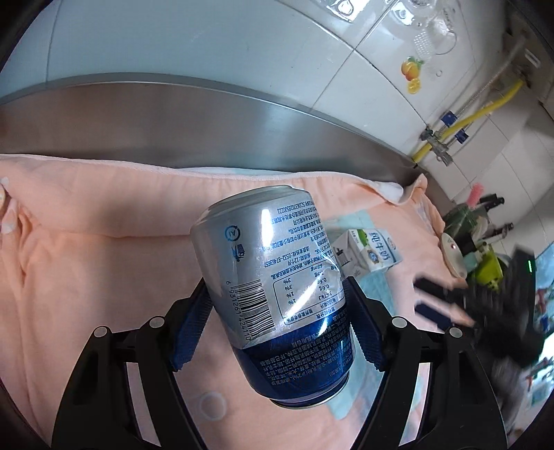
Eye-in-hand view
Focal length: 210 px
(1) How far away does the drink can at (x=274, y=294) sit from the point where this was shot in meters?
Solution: The camera depth at the drink can at (x=274, y=294) is 0.085 m.
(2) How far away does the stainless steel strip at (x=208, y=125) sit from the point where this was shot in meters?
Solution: The camera depth at the stainless steel strip at (x=208, y=125) is 0.195 m.
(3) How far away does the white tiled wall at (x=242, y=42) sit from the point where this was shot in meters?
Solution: The camera depth at the white tiled wall at (x=242, y=42) is 0.147 m.
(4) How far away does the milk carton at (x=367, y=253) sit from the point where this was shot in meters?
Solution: The camera depth at the milk carton at (x=367, y=253) is 0.253 m.
